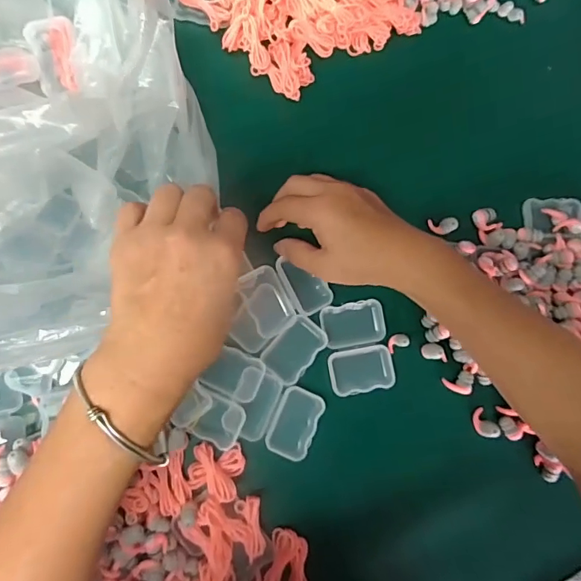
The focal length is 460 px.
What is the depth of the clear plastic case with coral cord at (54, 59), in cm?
35.1
